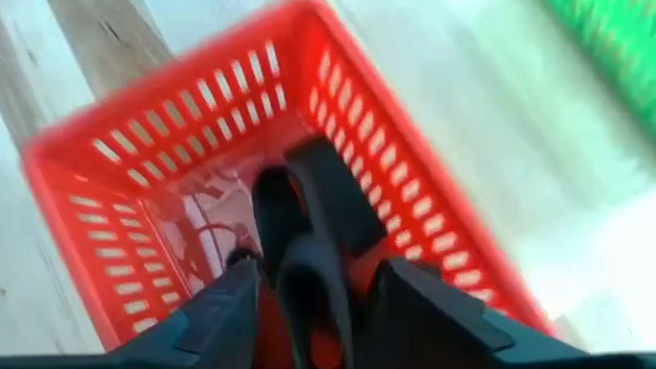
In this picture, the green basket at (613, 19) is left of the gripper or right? right
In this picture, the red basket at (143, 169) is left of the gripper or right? left
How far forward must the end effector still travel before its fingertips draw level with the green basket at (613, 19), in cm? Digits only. 8.4
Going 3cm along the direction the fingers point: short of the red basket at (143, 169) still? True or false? True
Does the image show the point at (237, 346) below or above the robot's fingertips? Below
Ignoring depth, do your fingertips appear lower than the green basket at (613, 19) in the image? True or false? True
